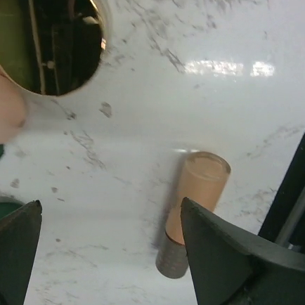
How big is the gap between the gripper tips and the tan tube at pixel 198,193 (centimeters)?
~7.5 centimeters
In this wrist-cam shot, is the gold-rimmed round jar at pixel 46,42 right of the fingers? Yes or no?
no
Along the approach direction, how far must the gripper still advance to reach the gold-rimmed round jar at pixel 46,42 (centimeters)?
~4.4 centimeters
